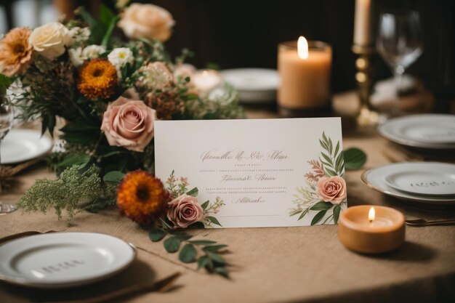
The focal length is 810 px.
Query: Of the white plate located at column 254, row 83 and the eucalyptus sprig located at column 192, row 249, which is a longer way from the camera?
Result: It's the white plate.
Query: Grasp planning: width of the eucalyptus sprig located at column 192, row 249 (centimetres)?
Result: My estimate is 4.1 cm.
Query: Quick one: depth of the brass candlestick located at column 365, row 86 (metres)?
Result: Looks like 1.266 m.
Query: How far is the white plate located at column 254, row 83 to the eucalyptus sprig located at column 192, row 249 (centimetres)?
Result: Close to 57.9 cm.
